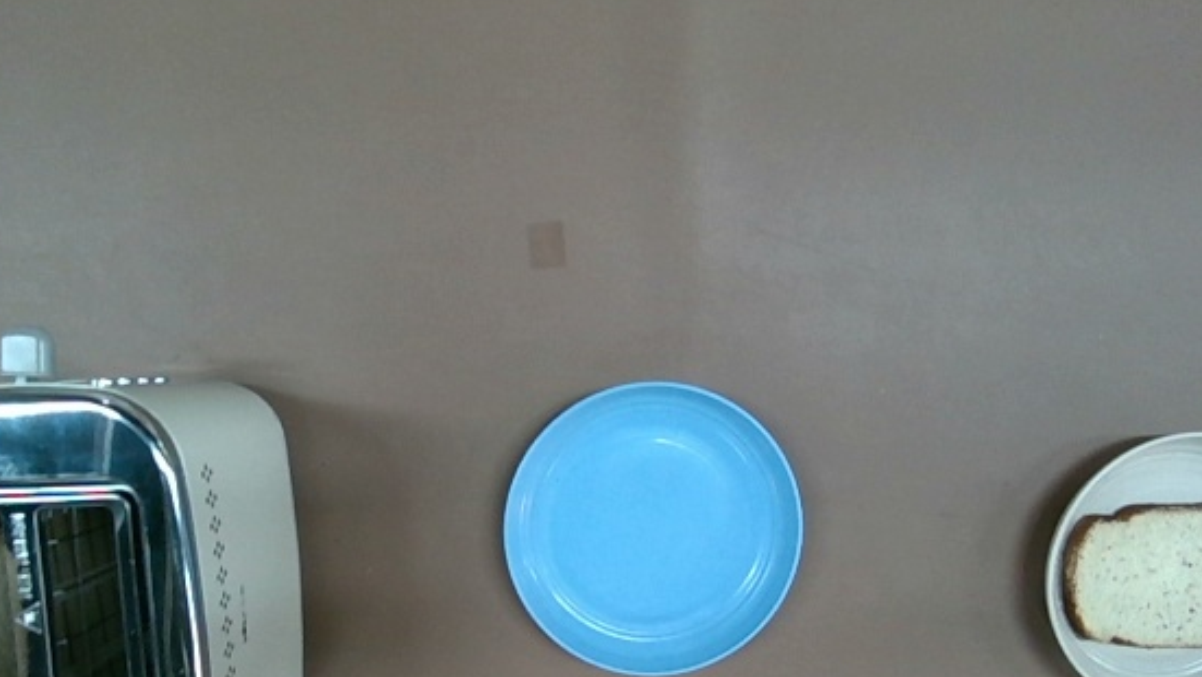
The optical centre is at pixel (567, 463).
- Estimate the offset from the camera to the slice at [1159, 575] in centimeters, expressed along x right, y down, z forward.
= (40.6, 7.7, 57.5)
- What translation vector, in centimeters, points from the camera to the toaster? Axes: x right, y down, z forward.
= (-19.9, 1.5, 38.8)
